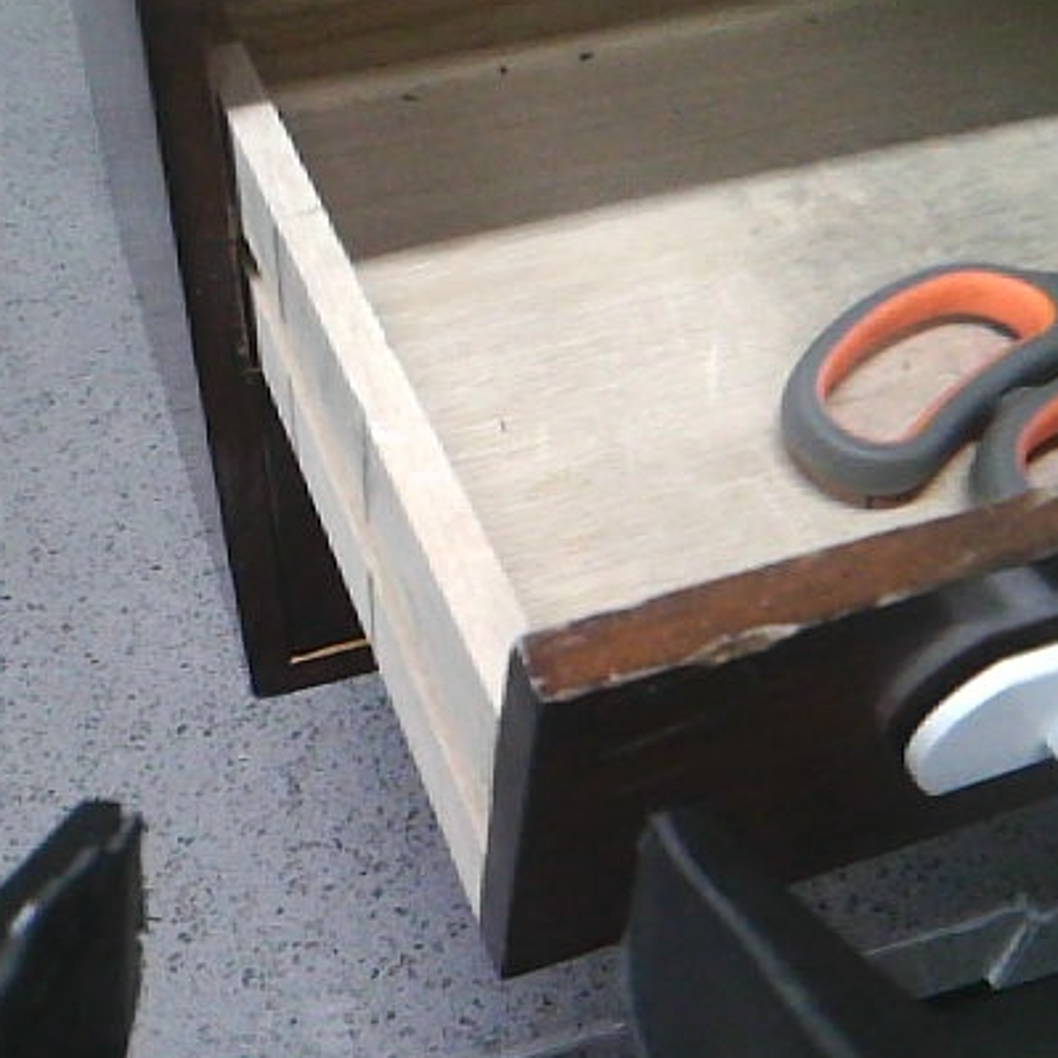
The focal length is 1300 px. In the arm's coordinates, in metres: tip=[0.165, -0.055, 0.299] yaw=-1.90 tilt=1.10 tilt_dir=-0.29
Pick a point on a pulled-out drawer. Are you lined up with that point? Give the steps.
Pulled-out drawer: pixel (414, 536)
Where the gripper would land, going straight down: below the image
Offset right in the image ≈ 0.003 m
Offset up in the image ≈ 0.063 m
Image right, in the arm's axes = (cos(yaw), sin(yaw)) = (cos(-1.90), sin(-1.90)) = (-0.323, -0.946)
Image up, in the arm's axes = (-sin(yaw), cos(yaw)) = (0.946, -0.323)
Move = offset right × image right + offset up × image up = 0.003 × (-0.323, -0.946) + 0.063 × (0.946, -0.323) = (0.059, -0.023) m
New position = tip + move = (0.165, -0.055) + (0.059, -0.023) = (0.224, -0.078) m
Distance to move = √(0.059² + (-0.023)²) = 0.063 m
Lined up (within 0.02 m)? 0.063 ≥ 0.02, so no
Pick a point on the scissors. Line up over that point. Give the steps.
Scissors: pixel (1014, 388)
Where the gripper would land, going straight down: below the image
Offset right in the image ≈ 0.122 m
Offset up in the image ≈ 0.145 m
Image right, in the arm's axes = (cos(yaw), sin(yaw)) = (cos(-1.90), sin(-1.90)) = (-0.323, -0.946)
Image up, in the arm's axes = (-sin(yaw), cos(yaw)) = (0.946, -0.323)
Move = offset right × image right + offset up × image up = 0.122 × (-0.323, -0.946) + 0.145 × (0.946, -0.323) = (0.098, -0.162) m
New position = tip + move = (0.165, -0.055) + (0.098, -0.162) = (0.263, -0.217) m
Distance to move = √(0.098² + (-0.162)²) = 0.189 m
Lined up before moving (within 0.02 m)? 0.189 ≥ 0.02, so no
